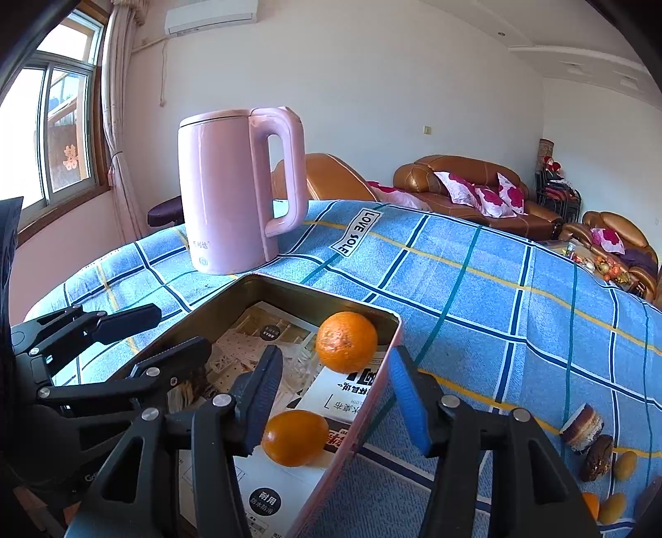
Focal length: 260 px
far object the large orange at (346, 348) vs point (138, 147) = point (138, 147)
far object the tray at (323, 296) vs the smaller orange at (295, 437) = tray
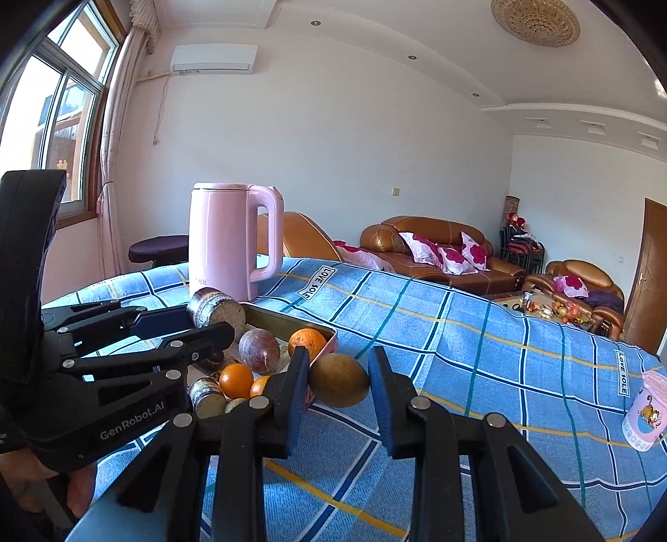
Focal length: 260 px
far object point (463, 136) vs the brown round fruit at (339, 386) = point (463, 136)
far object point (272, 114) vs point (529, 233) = point (529, 233)
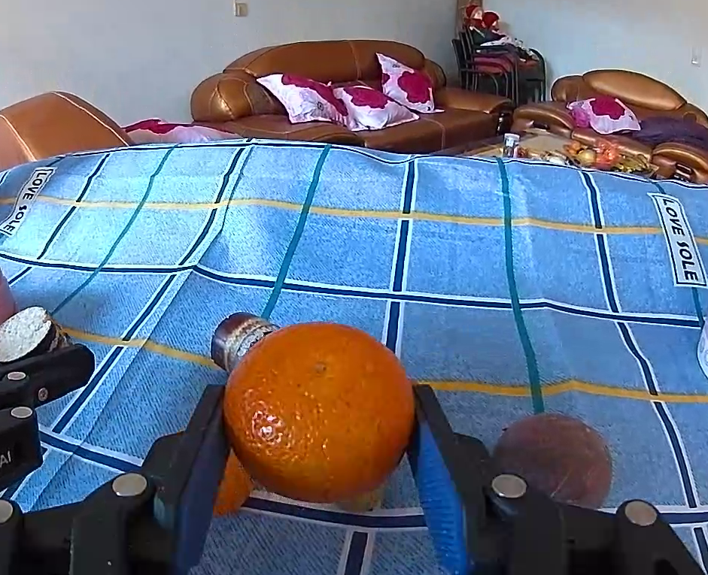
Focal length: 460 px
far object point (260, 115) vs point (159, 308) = point (260, 115)
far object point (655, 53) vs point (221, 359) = point (655, 53)
